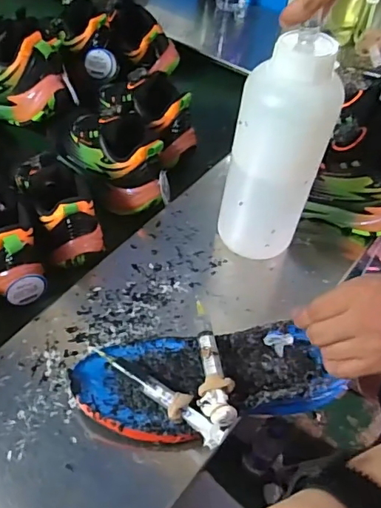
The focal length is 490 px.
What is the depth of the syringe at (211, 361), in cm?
46.6
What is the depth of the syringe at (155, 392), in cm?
46.0
